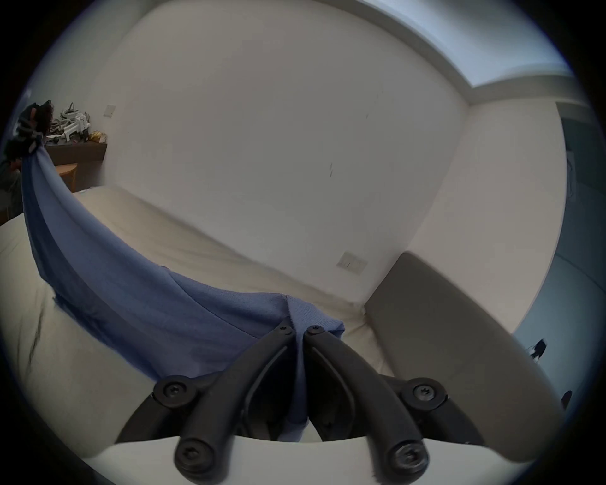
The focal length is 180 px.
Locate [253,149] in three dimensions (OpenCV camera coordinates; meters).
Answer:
(-0.251, -0.473, 0.812)

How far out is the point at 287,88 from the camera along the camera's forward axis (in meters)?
0.71

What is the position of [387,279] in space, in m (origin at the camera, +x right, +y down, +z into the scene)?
(0.531, 0.229, 1.029)

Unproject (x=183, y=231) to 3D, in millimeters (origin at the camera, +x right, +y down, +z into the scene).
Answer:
(-650, -59, 836)

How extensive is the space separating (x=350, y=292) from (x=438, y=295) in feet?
1.89

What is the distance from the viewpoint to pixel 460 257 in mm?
656

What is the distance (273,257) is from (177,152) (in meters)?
0.84

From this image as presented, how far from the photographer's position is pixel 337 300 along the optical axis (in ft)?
3.56

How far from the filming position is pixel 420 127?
79.5 cm

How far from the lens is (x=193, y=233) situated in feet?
2.88

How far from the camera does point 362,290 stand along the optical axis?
3.693 ft

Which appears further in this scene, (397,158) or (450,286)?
(397,158)

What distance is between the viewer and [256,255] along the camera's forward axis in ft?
3.28

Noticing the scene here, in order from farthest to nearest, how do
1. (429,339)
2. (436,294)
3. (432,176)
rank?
(432,176) → (436,294) → (429,339)

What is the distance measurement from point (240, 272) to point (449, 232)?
1.13 m

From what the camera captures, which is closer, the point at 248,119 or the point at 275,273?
the point at 248,119

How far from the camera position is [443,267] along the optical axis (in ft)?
2.40

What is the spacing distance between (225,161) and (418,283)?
1.19 meters

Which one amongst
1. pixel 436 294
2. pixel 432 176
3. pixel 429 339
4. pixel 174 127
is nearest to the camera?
pixel 429 339

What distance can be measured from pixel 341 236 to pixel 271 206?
416 millimetres

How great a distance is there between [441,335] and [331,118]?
1.14 metres

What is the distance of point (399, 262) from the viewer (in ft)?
3.28
